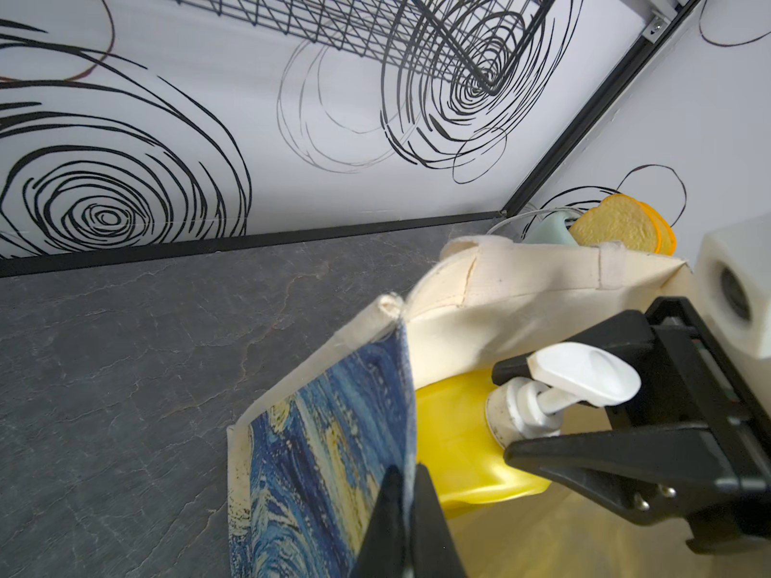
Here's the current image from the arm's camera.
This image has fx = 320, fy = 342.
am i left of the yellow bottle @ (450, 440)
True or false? true
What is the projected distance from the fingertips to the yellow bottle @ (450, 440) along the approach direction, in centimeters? Still 6 centimeters.
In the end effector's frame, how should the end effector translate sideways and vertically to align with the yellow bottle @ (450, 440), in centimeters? Shift 2 centimeters right and 5 centimeters down.
